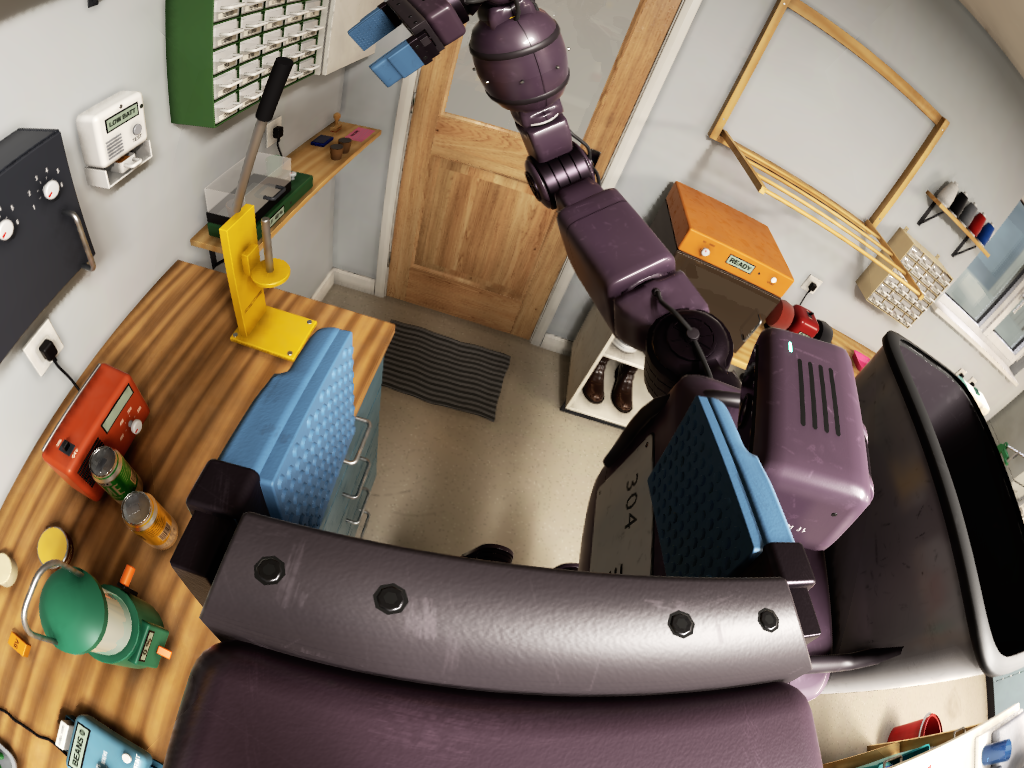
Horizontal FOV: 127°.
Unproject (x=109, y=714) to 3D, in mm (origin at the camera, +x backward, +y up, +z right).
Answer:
(-388, -516, -628)

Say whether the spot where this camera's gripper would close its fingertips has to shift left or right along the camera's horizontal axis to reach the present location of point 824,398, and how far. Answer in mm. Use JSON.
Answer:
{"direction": "right", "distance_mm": 192}

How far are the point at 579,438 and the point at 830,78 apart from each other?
185.9 cm

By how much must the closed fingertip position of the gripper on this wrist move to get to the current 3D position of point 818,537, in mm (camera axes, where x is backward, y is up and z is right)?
(-94, -83, 182)

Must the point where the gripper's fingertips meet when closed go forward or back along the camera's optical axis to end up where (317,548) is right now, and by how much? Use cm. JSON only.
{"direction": "back", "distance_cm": 7.1}

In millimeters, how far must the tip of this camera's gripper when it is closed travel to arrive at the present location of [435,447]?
1795

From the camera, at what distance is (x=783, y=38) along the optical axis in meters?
1.07

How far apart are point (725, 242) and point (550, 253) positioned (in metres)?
0.83

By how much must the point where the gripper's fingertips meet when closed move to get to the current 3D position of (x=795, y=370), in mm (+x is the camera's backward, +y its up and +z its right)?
(-130, 18, 182)

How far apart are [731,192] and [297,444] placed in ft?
6.25

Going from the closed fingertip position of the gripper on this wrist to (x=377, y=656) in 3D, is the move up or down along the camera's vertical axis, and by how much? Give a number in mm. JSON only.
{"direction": "down", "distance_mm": 26}

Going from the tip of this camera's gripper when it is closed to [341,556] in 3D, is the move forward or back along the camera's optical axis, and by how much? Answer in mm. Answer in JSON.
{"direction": "back", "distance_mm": 71}

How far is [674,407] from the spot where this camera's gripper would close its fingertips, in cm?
31.2

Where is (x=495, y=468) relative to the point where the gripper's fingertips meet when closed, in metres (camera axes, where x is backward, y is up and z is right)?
(-1.767, -0.342, -0.070)

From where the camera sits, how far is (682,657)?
0.185 feet

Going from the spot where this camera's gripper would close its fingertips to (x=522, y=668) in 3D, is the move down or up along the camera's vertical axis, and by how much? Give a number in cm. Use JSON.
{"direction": "down", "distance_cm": 2.8}

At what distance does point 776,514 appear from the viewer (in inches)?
3.60

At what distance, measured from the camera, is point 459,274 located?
7.048 ft

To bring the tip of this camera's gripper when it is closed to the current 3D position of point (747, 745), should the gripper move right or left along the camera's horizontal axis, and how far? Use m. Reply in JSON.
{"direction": "right", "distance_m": 0.031}

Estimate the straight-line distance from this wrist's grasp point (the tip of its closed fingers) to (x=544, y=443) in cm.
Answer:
193.1
